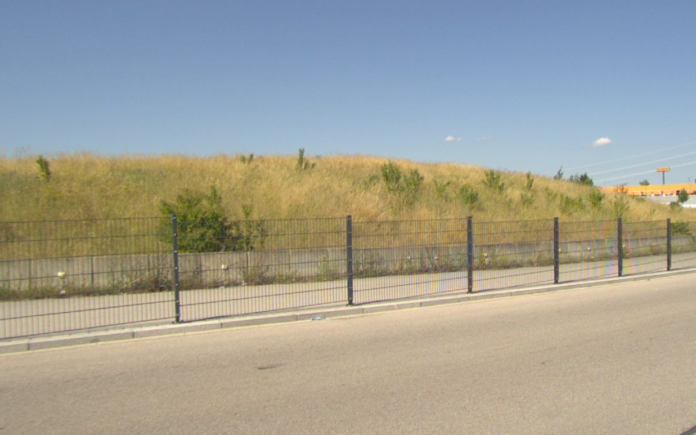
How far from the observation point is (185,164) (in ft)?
81.6

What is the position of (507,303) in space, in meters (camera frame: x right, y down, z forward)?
(2.61, 1.35, 8.91)

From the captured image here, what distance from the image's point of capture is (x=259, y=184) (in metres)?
23.0

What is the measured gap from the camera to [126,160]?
915 inches

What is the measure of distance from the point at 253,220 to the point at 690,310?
43.2ft

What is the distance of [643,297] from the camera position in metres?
9.54

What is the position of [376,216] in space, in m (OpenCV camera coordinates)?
(1.06, -0.02, 20.39)

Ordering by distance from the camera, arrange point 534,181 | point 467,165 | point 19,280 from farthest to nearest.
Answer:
point 467,165, point 534,181, point 19,280

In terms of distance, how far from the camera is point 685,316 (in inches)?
308

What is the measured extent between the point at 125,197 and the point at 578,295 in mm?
13592

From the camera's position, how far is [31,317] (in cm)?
852

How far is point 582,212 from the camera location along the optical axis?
104 feet

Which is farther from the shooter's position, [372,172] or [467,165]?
[467,165]

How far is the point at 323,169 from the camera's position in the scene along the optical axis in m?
27.2

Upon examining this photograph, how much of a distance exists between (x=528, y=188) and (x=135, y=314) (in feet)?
88.9

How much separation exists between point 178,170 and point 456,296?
17.8 m

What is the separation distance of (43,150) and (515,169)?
3273 cm

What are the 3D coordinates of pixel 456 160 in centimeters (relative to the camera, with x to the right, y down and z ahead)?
(837, -418, 4213)

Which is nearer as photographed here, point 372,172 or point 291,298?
point 291,298

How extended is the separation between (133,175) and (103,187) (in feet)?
11.5

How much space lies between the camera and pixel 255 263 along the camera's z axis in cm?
1263

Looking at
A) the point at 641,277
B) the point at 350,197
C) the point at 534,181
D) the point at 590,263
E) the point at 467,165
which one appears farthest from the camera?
the point at 467,165

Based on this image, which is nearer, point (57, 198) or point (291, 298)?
point (291, 298)
